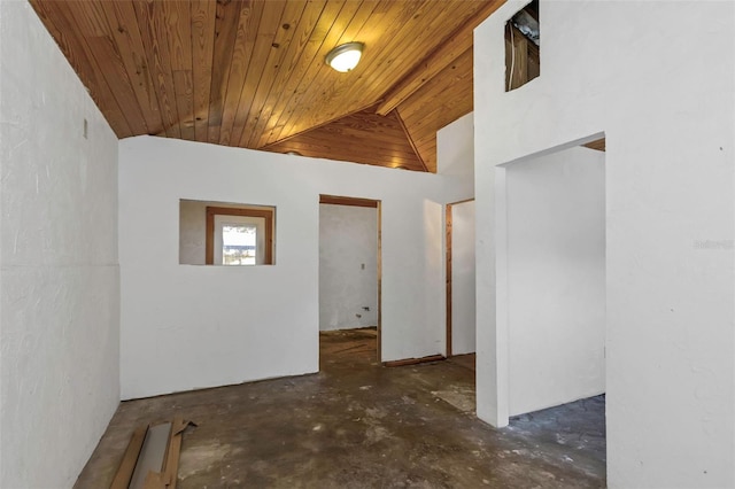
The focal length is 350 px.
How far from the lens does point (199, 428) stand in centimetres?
258

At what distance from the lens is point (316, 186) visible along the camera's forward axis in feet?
12.7

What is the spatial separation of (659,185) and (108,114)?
11.5 ft

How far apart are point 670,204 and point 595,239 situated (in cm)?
170

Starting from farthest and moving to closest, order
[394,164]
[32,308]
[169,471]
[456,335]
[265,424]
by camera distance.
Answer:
1. [394,164]
2. [456,335]
3. [265,424]
4. [169,471]
5. [32,308]

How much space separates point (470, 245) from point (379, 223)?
4.50ft

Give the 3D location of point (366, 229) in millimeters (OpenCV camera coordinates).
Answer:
(-11, -290, 6621)

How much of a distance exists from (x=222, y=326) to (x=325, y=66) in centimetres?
257

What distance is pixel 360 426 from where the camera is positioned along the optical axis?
8.59 ft

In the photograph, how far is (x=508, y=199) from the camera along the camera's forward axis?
2.74 metres

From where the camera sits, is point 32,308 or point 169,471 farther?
point 169,471

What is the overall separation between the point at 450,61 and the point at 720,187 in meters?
2.92

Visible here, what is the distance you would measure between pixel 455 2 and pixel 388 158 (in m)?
2.97

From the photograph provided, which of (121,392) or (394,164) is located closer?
(121,392)

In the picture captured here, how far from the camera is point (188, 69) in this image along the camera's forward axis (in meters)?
2.38

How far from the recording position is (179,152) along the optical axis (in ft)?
10.7

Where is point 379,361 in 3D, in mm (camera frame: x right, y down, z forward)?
(143, 1381, 4191)

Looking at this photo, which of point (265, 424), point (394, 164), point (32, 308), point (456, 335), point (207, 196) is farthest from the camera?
point (394, 164)

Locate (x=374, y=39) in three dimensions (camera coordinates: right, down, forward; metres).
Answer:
(0.06, -1.71, 2.95)

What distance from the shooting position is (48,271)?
5.24 ft

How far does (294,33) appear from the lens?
8.00 feet

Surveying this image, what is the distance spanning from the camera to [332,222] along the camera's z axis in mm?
6344
